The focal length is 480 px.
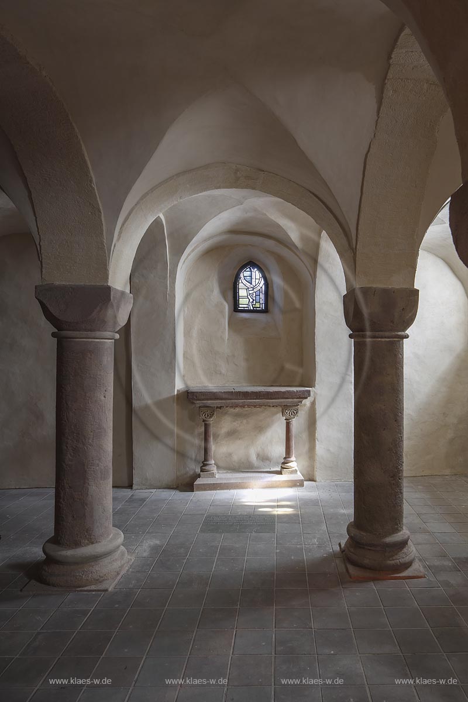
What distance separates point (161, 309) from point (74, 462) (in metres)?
3.55

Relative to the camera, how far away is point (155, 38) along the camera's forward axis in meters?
3.07

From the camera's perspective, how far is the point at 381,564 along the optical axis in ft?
13.1

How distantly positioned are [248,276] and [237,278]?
21 cm

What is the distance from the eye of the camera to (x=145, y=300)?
7.11 meters

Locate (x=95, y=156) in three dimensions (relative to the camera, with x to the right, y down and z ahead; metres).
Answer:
(-1.09, -1.53, 3.74)

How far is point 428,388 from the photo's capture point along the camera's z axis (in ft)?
25.7

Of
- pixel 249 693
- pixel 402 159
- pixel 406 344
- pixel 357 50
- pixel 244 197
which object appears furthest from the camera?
pixel 406 344

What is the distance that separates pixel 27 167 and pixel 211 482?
4.80 metres

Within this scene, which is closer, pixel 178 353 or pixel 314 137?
pixel 314 137

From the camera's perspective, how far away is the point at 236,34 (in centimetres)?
306

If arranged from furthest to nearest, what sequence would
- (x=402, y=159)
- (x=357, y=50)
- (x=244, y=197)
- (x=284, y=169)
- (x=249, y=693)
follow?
1. (x=244, y=197)
2. (x=284, y=169)
3. (x=402, y=159)
4. (x=357, y=50)
5. (x=249, y=693)

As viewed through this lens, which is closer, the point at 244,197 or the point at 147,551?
the point at 147,551

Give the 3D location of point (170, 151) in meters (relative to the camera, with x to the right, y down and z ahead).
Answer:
(-0.54, -1.71, 4.09)

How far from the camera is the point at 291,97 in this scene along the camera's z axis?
11.6 ft

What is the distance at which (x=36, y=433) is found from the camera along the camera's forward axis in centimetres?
714

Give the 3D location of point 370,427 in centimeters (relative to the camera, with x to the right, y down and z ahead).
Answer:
(120, 67, 420)

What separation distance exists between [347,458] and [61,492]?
4.76m

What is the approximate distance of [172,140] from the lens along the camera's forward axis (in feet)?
13.0

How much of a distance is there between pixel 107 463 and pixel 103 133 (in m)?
2.66

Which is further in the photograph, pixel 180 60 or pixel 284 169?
pixel 284 169

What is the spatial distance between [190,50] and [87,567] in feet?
12.9

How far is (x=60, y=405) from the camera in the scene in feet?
13.1
